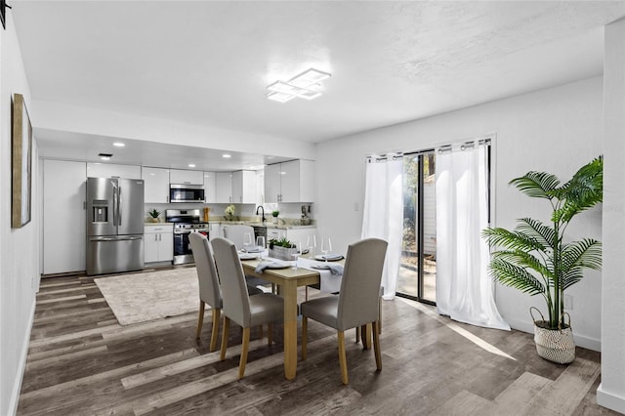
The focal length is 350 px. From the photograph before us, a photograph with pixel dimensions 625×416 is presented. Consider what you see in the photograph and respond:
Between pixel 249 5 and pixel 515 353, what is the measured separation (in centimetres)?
338

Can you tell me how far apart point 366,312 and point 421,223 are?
233cm

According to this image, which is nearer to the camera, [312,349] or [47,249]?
[312,349]

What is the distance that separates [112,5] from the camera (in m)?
1.97

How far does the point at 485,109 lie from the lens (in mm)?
3842

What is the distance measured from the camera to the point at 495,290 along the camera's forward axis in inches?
149

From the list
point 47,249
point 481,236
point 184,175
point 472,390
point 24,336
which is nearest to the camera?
point 472,390

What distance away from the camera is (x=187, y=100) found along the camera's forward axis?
12.0 ft

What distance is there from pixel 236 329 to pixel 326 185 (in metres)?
3.06

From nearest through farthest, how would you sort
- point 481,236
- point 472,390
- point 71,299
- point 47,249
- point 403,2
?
1. point 403,2
2. point 472,390
3. point 481,236
4. point 71,299
5. point 47,249

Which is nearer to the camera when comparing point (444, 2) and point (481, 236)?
point (444, 2)

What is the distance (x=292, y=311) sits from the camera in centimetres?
263

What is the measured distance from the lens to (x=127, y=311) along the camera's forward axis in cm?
416

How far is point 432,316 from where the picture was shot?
4062 millimetres

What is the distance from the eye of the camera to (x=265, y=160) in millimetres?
6164

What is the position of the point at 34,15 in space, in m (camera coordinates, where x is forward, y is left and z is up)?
(2.07, 1.65, 1.14)

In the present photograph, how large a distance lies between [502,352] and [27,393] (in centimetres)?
368

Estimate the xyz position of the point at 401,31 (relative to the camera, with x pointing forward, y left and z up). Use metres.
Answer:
(2.25, -0.58, 1.14)

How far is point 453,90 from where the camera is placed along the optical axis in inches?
134

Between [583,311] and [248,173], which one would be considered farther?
[248,173]

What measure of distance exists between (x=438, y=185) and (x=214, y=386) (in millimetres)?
3257

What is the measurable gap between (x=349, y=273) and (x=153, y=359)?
1.81 m

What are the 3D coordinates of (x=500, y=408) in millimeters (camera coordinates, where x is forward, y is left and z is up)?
(2215, -1194, -1274)
